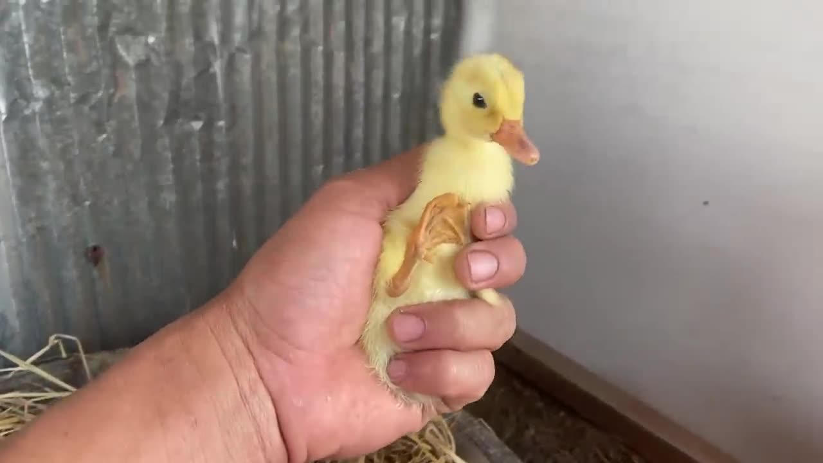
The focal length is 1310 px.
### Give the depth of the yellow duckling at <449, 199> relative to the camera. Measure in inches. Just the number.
17.2

